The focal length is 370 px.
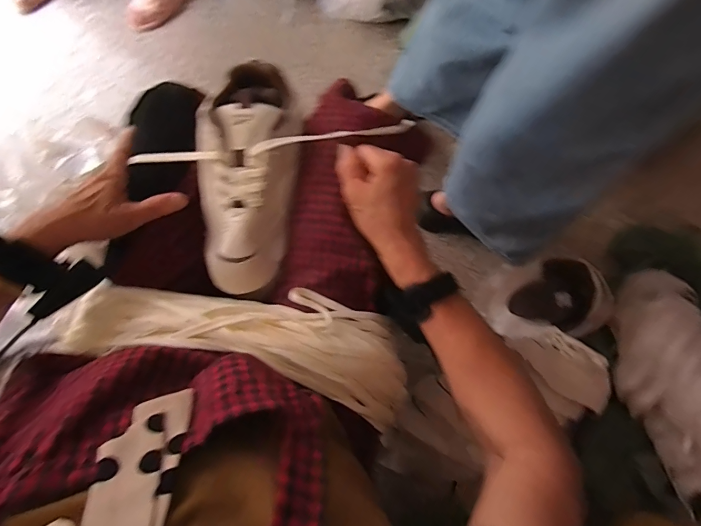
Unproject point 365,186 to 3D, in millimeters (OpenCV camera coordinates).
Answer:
(15, -78, 375)

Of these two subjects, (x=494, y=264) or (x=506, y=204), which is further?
(x=494, y=264)

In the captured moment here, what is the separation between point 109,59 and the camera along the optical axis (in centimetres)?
105.4

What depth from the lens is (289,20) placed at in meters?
1.101

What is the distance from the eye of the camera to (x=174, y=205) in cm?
41.6

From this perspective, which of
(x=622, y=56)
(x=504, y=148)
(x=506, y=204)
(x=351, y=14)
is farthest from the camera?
(x=351, y=14)

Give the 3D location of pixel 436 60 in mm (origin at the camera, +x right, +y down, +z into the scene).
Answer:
(140, -329, 600)

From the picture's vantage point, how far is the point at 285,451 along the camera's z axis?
0.229 m

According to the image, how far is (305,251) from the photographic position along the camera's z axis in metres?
0.399

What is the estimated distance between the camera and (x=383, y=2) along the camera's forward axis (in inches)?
39.52

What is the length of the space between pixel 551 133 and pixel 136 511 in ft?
1.616

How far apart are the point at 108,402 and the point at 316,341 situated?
0.173 metres

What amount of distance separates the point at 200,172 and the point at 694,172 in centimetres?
109.2

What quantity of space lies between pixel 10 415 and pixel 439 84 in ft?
2.247

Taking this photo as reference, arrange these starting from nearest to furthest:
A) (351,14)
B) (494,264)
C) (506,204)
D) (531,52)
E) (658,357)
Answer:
(531,52)
(506,204)
(658,357)
(494,264)
(351,14)

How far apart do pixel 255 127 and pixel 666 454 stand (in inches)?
32.76

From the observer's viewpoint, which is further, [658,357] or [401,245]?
[658,357]

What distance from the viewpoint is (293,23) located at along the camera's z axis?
1.102 metres

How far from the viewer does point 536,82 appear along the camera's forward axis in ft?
1.325

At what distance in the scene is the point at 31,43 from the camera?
3.821ft

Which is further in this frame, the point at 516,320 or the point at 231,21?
the point at 231,21

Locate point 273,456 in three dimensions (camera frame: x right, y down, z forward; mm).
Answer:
(-48, 121, 231)

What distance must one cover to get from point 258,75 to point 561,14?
1.017 ft
